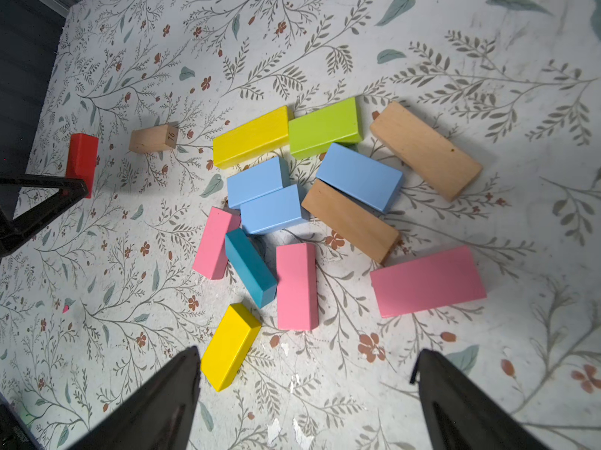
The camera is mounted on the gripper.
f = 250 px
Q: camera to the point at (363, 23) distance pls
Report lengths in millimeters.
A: 215 mm.
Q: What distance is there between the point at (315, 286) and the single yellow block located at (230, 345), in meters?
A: 0.086 m.
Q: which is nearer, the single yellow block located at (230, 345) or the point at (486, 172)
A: The point at (486, 172).
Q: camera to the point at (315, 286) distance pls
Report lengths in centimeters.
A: 19.7 cm.
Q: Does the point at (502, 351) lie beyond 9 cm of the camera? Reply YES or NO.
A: YES.
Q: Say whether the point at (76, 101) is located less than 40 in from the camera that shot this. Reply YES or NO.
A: YES.
